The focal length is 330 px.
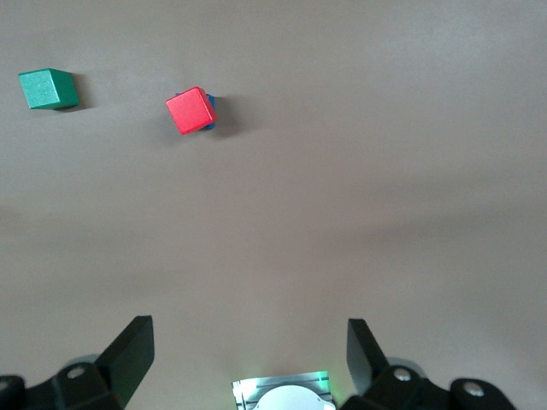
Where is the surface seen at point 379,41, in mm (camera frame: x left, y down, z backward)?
(-161, -257, -511)

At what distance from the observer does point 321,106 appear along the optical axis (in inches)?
21.07

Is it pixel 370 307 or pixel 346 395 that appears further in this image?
pixel 346 395

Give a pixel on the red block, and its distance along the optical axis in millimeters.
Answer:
(191, 111), 439 millimeters

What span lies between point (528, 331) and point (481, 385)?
0.731 meters

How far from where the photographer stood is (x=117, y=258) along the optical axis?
1.980 ft

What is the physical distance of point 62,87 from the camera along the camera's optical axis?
49.5 cm

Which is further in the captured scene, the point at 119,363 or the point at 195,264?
the point at 195,264

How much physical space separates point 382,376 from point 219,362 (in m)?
0.633

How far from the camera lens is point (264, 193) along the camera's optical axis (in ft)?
1.878

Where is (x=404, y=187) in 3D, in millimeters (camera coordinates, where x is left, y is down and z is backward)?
(-223, -33, -571)

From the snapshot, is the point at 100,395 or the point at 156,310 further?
the point at 156,310

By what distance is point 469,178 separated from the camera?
1.862ft

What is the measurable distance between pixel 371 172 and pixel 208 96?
29.4 cm

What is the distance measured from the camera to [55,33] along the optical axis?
50.6 cm

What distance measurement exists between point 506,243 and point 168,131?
63.0 cm

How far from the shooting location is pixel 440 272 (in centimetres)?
61.3

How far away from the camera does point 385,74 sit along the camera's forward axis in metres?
0.523
